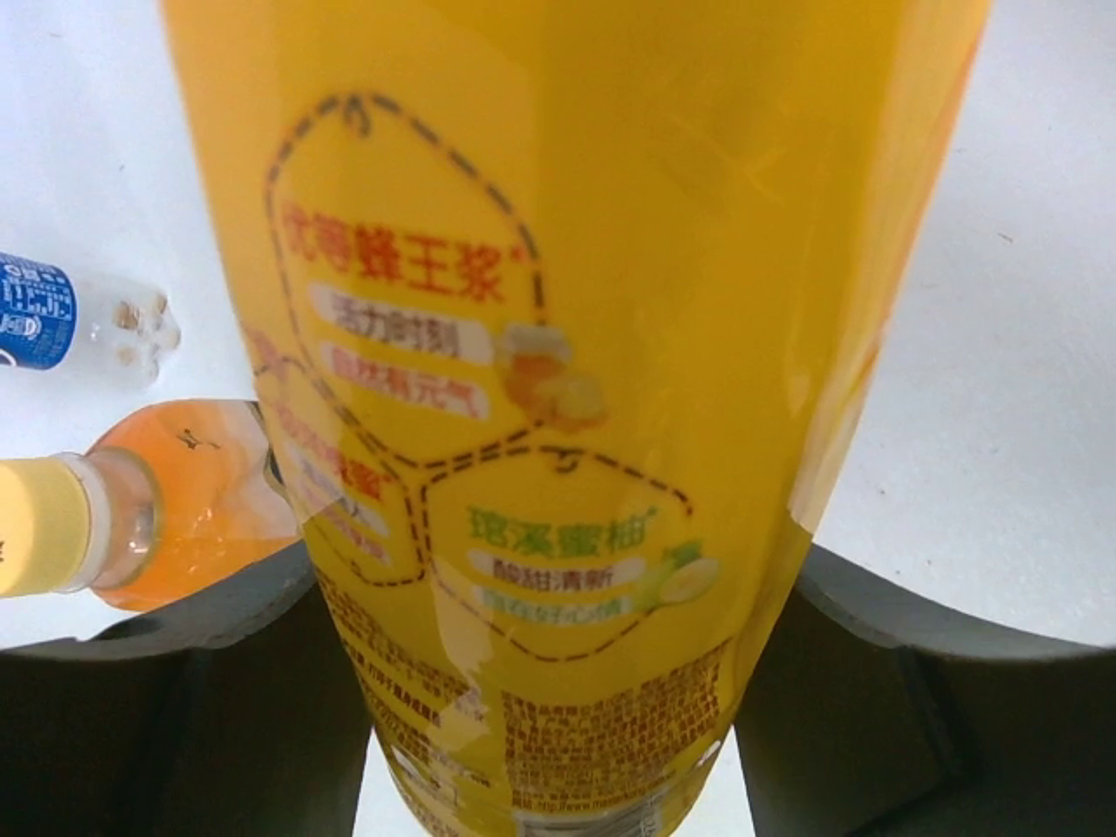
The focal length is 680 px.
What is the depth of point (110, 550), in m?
0.160
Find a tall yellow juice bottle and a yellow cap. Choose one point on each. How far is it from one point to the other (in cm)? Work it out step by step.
Tall yellow juice bottle: at (564, 257), depth ≈ 5.0 cm
Yellow cap: at (44, 506), depth ≈ 14.6 cm
Gap in the image plane ≈ 11.7 cm
Depth gap = 14.6 − 5.0 = 9.6 cm
Straight-line distance = √(gap in the image plane² + depth gap²) = √(11.7² + 9.6²) = 15.1 cm
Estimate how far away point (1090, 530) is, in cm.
26.4
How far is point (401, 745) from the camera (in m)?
0.098
